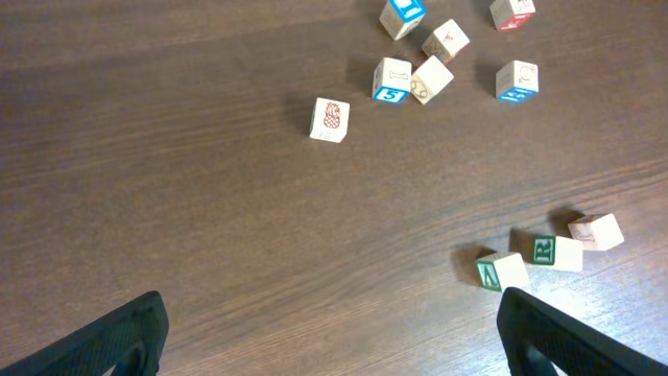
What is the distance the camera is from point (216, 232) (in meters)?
0.300

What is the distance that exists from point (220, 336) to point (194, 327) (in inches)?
0.91

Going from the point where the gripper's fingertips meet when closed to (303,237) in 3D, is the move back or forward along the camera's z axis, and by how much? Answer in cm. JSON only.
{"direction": "forward", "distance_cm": 21.8}

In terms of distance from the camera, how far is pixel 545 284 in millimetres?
353

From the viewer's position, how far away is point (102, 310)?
0.272 metres

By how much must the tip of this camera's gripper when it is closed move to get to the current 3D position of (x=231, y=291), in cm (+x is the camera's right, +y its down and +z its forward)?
(-8.9, 5.6, 19.8)

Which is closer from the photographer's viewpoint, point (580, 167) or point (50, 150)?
point (50, 150)

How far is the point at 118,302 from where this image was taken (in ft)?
0.904

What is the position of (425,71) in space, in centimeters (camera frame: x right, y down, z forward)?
(8.9, -11.6, 33.3)

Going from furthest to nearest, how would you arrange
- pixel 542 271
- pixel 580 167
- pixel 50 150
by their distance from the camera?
pixel 580 167, pixel 542 271, pixel 50 150

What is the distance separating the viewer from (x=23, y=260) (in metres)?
0.268

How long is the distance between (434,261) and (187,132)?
265 mm

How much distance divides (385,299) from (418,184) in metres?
0.117

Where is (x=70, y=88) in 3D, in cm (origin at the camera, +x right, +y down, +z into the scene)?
(-23.4, -8.9, 29.7)

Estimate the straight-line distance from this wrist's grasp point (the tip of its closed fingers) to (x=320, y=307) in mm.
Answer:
223

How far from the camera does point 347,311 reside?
12.18 inches

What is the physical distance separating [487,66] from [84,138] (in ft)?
1.366

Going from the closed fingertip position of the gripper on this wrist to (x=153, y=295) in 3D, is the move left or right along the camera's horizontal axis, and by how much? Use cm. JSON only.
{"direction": "left", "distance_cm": 4.7}

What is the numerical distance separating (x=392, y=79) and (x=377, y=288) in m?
0.199

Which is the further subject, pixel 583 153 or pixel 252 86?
pixel 583 153

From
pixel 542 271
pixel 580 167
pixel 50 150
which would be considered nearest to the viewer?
pixel 50 150

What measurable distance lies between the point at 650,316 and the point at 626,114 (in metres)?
0.238

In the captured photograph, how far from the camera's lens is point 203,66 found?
0.323 m

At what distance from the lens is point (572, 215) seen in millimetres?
374

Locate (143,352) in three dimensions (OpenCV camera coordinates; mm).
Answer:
(-48, 41, 84)

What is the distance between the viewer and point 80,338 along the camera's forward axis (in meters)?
0.066

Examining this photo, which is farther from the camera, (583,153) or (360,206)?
(583,153)
